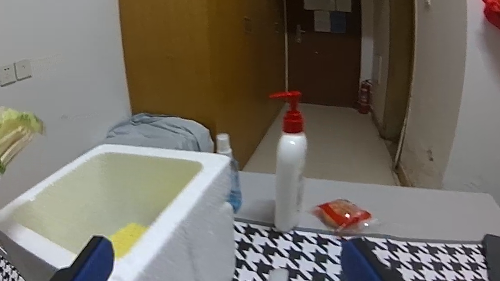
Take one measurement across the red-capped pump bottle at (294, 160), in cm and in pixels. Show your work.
Real span ~ 3.9 cm
Edge pixels: (276, 161), (305, 160)
Apparent span = sqrt((305 - 276)**2 + (161 - 160)**2) = 29 px
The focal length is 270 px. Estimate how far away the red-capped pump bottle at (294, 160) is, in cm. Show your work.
Depth = focal length * real span / apparent span = 270 * 3.9 / 29 = 36.3 cm
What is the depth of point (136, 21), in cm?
140.3
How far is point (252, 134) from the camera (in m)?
2.314
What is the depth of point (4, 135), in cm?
13.9
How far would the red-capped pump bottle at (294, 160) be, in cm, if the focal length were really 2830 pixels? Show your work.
Depth = focal length * real span / apparent span = 2830 * 3.9 / 29 = 380.6 cm
